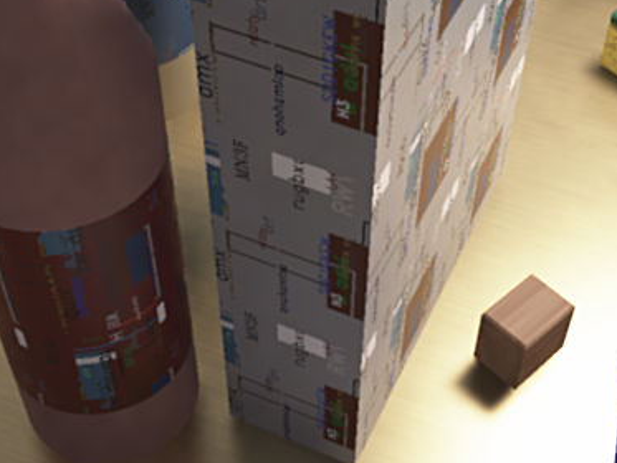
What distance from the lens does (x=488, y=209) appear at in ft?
1.860

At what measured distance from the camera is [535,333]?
1.550ft

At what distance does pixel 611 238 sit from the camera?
1.816 feet

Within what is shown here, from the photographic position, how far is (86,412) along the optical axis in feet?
1.436

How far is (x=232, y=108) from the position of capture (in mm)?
341
